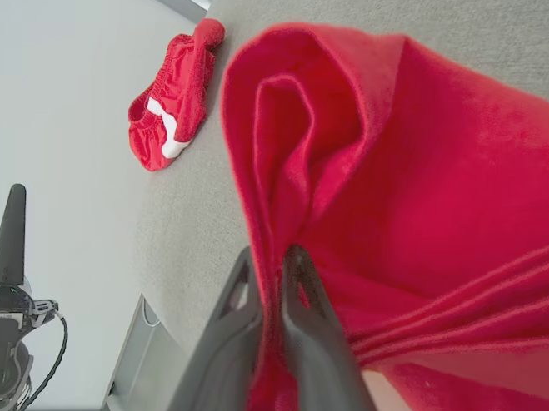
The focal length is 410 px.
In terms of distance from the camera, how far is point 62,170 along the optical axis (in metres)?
0.867

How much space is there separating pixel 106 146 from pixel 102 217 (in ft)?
0.530

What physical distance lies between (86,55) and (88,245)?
407 mm

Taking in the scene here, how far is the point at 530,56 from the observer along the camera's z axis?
18.6 cm

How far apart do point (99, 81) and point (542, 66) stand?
0.863 m

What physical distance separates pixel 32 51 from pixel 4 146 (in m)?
0.193

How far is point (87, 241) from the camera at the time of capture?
92.9 cm

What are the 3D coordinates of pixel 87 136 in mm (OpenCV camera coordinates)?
(-396, -146, 875)

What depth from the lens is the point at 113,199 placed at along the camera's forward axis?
3.078 ft

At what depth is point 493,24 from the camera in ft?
0.679

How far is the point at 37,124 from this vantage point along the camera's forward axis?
2.712 feet

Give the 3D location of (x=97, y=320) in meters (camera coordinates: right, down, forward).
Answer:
(-0.423, 0.275, 0.978)

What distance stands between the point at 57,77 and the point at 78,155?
16.0 centimetres

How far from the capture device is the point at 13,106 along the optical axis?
0.801 m

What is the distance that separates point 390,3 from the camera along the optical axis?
27.7cm

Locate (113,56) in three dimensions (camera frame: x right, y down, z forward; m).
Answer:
(-0.337, -0.312, 0.866)

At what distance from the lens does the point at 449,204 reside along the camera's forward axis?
141mm

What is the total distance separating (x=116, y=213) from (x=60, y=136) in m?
0.206
